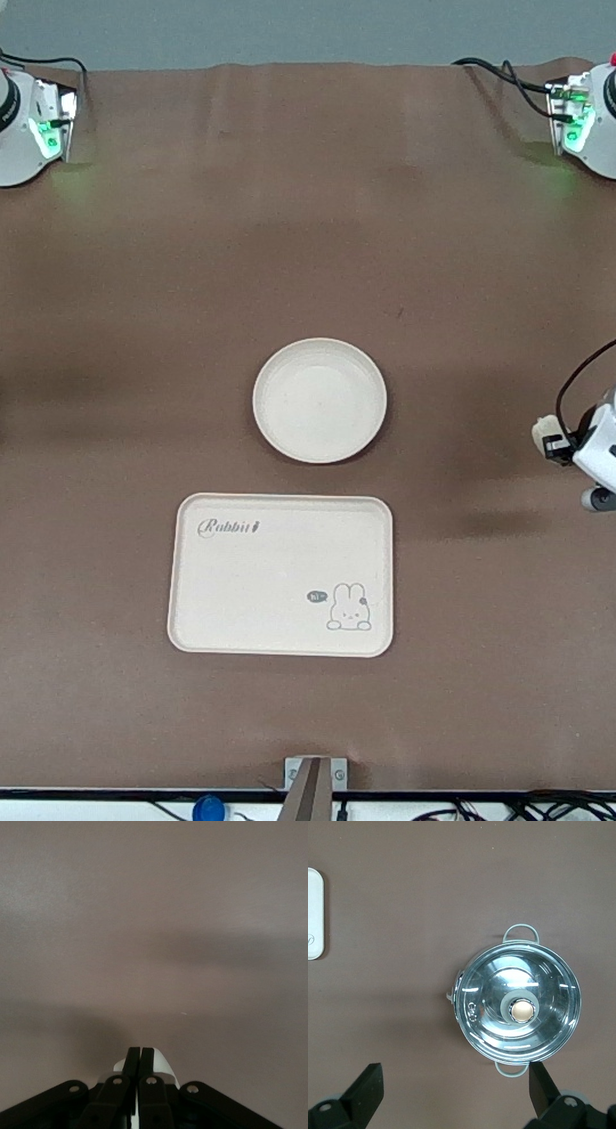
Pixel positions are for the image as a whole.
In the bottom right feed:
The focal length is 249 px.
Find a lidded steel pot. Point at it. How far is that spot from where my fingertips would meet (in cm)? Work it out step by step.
Where the fingertips would meet: at (456, 1066), depth ~ 16.4 cm
Lidded steel pot: at (517, 1003), depth ~ 43.0 cm
Forward = object depth - fingertip depth = 43.0 - 16.4 = 26.6 cm
Right of the fingertips ~ 8.7 cm
Down from the fingertips ~ -1.2 cm
Distance = sqrt(forward**2 + right**2 + down**2) = sqrt(26.6**2 + 8.7**2 + (-1.2)**2) = 28.0 cm
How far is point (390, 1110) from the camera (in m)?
0.639
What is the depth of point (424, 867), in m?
0.590
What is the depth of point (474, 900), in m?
0.593
